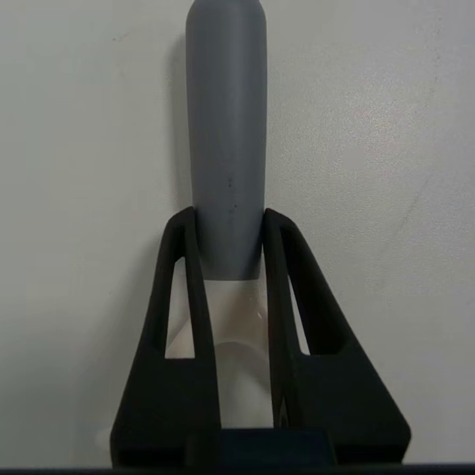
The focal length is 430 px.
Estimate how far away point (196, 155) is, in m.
0.121
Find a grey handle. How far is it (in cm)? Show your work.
Pixel: (225, 132)
Endpoints: (189, 140), (266, 140)
Size in pixels = 266 − 189 = 77 px
Physical size ≈ 2.2 cm
Depth = focal length × physical size ÷ size in pixels = 430 × 2.2 ÷ 77 = 12.3 cm
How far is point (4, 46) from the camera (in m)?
0.146
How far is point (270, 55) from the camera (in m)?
0.144
